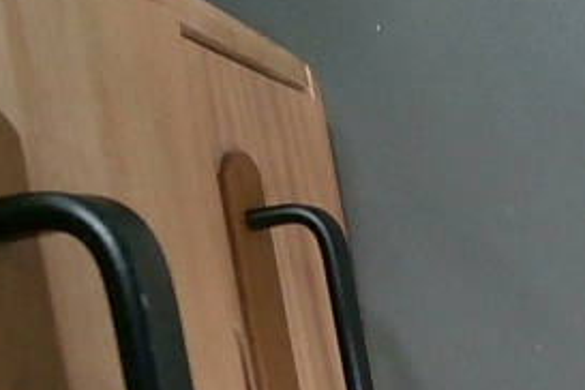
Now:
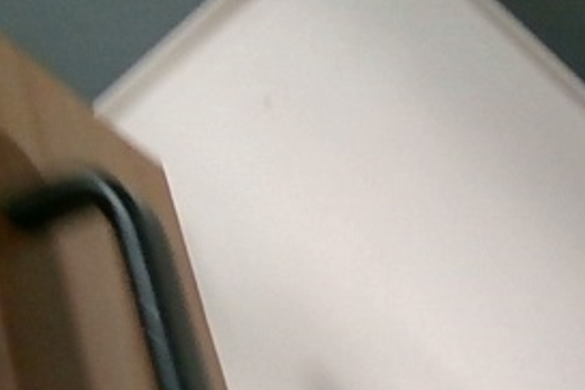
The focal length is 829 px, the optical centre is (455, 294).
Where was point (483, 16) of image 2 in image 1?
out of view
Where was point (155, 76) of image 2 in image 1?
out of view
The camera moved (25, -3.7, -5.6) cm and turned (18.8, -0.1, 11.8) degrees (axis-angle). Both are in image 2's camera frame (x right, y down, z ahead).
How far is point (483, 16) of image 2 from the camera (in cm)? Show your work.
Match in image 1: out of view, so can't triangulate
Depth by eye ≈ 47.5 cm
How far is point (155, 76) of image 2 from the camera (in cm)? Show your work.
Match in image 1: out of view, so can't triangulate
Depth by eye ≈ 50.3 cm
